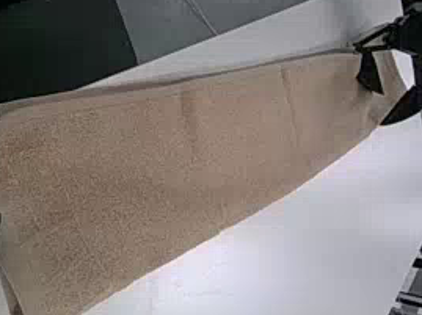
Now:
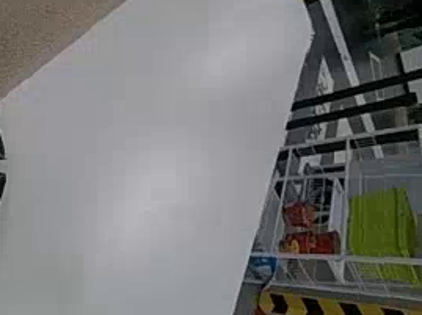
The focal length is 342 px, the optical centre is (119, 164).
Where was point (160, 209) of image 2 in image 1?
out of view
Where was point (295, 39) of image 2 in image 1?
[414, 229]
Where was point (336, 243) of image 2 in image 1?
out of view
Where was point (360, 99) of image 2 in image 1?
out of view
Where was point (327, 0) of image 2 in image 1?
out of view
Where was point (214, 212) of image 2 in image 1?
out of view
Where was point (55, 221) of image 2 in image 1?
out of view
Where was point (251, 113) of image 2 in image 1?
out of view
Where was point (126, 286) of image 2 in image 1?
out of view
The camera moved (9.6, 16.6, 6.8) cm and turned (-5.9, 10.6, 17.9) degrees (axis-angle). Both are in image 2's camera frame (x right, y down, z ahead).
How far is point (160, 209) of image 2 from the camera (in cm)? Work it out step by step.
Same point in image 1: out of view, so can't triangulate
Depth by eye: about 37.3 cm
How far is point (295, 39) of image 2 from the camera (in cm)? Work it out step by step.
Same point in image 1: (414, 229)
Lens distortion: small
Corrected for the turn = (414, 229) rotated by (5.9, -10.6, -17.9) degrees = (318, 115)
Disparity in y = 115 - 39 = 76 px
Pixels from centre = 115 - 164 = -49 px
Depth = (focal length * move down - pixels from centre * move ahead) / disparity = (342 * 16.6 - (-49) * 6.8) / 76 = (5677.2 - (-333.2)) / 76 = 6010.4 / 76 = 79.1 cm
